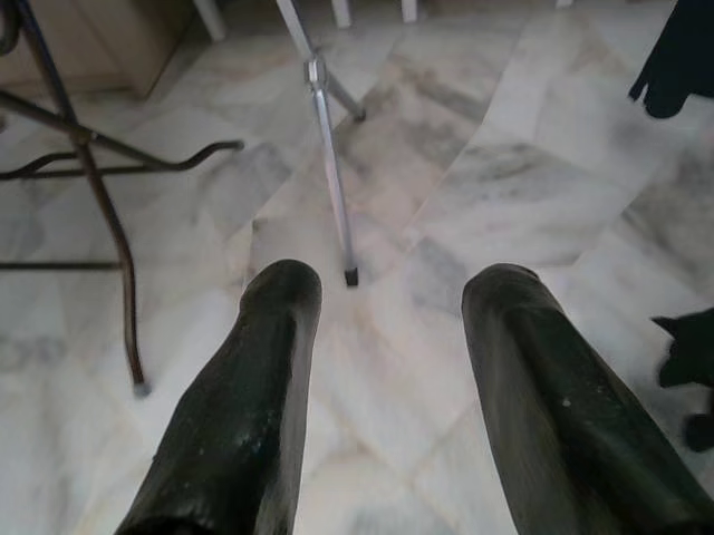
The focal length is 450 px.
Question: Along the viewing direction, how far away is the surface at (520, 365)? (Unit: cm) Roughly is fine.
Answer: From the lens, the surface at (520, 365) is about 7 centimeters away.

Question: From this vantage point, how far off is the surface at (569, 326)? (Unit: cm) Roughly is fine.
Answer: The depth of the surface at (569, 326) is 7 centimeters.

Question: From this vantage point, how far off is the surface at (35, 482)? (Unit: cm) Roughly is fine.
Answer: From the viewpoint of this photo, the surface at (35, 482) is 77 centimeters away.

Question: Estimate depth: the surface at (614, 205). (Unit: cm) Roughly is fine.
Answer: From where the picture was taken, the surface at (614, 205) is about 80 centimeters away.

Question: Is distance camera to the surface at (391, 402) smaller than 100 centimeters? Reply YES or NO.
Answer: YES

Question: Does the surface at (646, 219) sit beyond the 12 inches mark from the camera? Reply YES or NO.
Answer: YES

